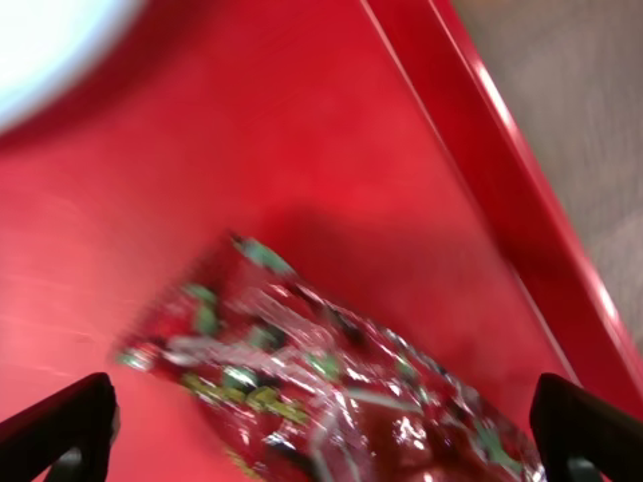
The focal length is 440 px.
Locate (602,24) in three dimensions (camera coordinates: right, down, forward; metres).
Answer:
(0.088, -0.068, 0.134)

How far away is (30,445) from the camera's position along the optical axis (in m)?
0.07

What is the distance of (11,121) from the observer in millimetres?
124

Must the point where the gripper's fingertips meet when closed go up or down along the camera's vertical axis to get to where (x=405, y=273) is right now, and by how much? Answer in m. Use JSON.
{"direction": "up", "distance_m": 0.024}

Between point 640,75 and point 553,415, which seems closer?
point 553,415

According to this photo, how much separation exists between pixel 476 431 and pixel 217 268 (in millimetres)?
91

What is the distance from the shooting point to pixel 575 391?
0.08 m

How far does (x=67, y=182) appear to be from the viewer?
126 mm

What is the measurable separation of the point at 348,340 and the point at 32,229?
0.10m

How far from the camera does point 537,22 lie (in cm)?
13.3

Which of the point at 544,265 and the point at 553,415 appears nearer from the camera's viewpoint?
the point at 553,415

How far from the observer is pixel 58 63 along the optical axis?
4.85 inches

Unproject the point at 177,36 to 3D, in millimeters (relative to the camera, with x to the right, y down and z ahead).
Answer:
(-41, -59, 125)

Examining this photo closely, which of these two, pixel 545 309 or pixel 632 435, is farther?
pixel 545 309

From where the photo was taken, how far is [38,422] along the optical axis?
0.07 metres

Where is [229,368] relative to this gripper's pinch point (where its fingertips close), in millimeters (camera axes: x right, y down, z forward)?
(-26, 2, 27)

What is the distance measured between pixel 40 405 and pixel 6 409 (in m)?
0.07

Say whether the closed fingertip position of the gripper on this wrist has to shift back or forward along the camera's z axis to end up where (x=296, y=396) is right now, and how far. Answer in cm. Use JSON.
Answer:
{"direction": "forward", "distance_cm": 2.7}

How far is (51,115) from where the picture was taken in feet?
0.41

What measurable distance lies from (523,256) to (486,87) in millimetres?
51

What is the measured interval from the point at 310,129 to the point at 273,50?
0.03 metres

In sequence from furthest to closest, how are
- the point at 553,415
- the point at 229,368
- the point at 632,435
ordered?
the point at 229,368 > the point at 553,415 > the point at 632,435

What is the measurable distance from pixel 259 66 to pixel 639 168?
0.12 metres

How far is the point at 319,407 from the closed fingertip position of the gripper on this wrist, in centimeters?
3.1

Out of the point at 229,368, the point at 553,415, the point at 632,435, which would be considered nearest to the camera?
the point at 632,435

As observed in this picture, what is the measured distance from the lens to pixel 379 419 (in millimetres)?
124

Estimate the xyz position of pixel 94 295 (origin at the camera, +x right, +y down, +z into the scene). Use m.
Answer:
(-0.067, 0.016, 0.129)
